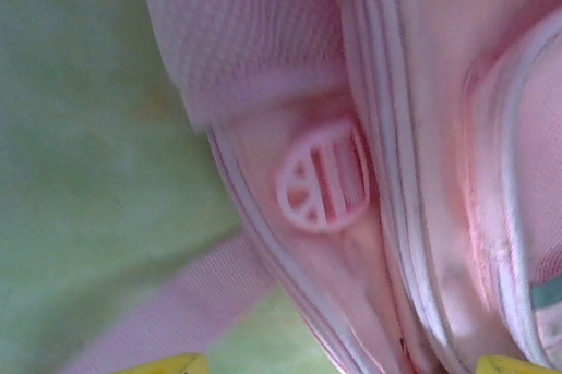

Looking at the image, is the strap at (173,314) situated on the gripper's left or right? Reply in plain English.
In this image, the strap at (173,314) sits on the gripper's left.
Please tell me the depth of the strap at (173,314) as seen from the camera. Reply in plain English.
The strap at (173,314) lies at roughly 149 millimeters from the camera.
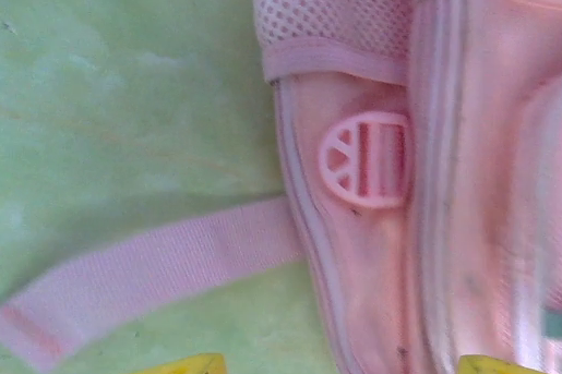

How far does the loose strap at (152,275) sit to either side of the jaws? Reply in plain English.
The TCP must translate sideways to align with the loose strap at (152,275), by 68 millimeters to the left.
